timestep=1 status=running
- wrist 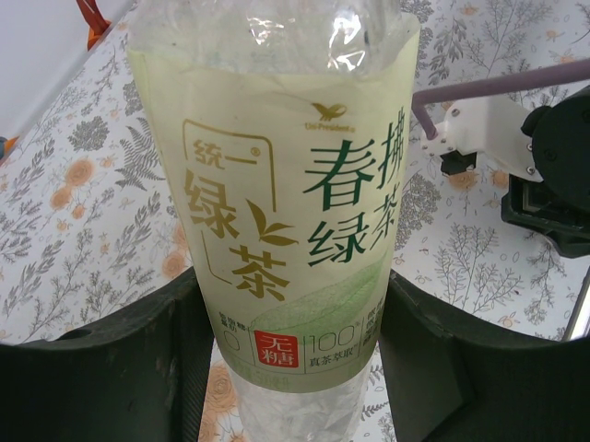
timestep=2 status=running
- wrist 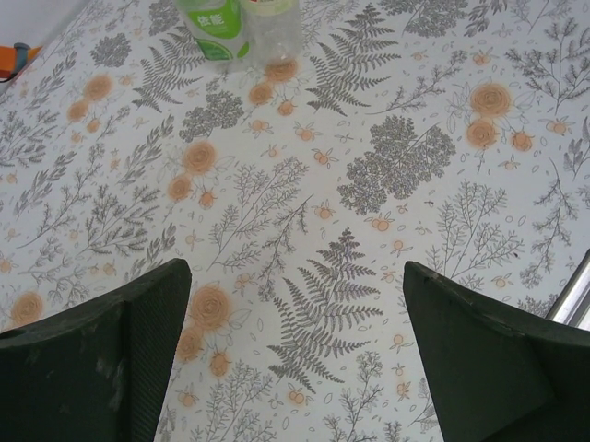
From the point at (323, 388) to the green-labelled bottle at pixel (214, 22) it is 38 cm.
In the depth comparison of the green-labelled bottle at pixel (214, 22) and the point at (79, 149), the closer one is the green-labelled bottle at pixel (214, 22).
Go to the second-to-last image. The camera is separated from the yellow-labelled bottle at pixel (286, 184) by 7 cm.
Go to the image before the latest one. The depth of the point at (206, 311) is 12 cm.
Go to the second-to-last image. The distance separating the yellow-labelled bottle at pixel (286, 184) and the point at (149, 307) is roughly 5 cm.
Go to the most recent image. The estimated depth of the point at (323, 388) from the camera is 33 cm.
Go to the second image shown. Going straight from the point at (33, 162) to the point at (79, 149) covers 7 cm.
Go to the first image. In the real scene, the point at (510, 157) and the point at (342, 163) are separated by 23 cm, point to point.
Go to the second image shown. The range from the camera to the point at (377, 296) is 35 cm.
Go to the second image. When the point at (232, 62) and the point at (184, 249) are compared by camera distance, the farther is the point at (232, 62).
